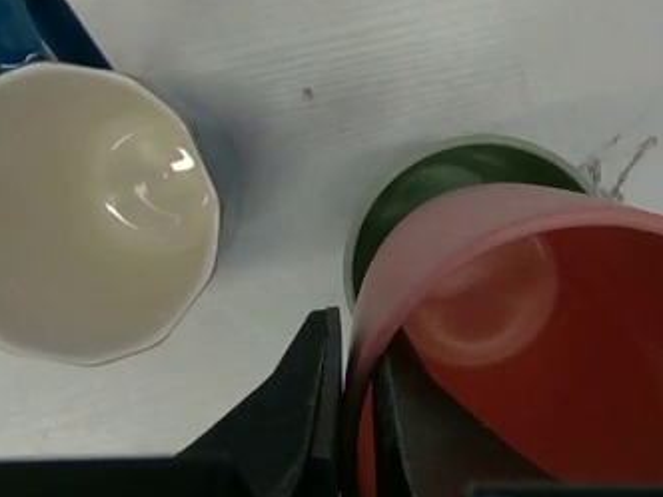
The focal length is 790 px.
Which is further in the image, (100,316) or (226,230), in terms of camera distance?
(226,230)

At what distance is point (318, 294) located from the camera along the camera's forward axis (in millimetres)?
330

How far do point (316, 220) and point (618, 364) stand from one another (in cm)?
17.7

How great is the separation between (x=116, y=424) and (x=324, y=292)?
0.105 m

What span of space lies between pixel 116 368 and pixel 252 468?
0.280 meters

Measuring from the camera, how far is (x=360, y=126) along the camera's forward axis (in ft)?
1.039

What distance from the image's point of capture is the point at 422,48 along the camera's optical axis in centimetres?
31.0

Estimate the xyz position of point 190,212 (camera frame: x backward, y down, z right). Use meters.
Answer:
(-0.322, -0.015, -0.057)

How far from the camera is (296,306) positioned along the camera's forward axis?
1.087 ft

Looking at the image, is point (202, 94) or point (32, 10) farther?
point (202, 94)

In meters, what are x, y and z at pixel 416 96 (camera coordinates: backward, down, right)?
(-0.314, -0.061, 0.034)

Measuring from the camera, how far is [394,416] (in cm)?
8.8

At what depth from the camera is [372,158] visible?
0.319 metres

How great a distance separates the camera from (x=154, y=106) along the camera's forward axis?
0.211m

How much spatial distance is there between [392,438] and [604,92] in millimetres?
267

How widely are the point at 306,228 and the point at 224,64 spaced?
0.074 meters

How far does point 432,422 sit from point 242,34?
25.1 cm

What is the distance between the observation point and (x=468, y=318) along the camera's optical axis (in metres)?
0.191

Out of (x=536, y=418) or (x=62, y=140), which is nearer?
(x=536, y=418)

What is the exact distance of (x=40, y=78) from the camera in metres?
0.208

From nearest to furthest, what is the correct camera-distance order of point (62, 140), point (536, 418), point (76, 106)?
1. point (536, 418)
2. point (76, 106)
3. point (62, 140)

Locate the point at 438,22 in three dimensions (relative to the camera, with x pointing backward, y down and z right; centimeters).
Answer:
(-30.8, -9.0, 4.3)

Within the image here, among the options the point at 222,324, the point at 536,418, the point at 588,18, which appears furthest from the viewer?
the point at 222,324
